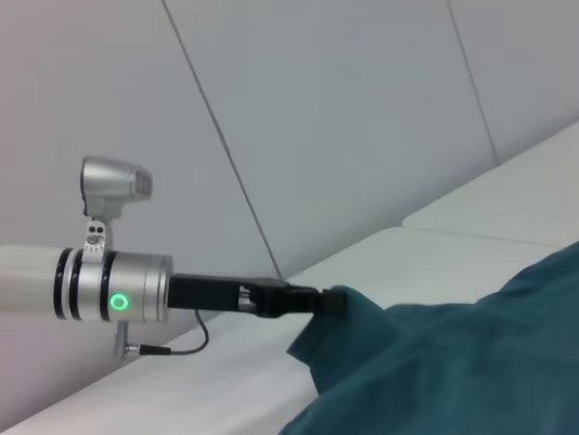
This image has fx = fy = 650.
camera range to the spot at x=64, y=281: 498 millimeters.
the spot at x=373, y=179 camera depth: 957 millimeters.
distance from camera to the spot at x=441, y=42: 964 millimeters.
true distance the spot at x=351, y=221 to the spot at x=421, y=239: 158 millimeters.
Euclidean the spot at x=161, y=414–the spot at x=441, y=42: 653 millimeters.
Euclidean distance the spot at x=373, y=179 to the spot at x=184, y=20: 341 millimeters.
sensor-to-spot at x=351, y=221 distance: 953 millimeters.
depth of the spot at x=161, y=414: 635 millimeters.
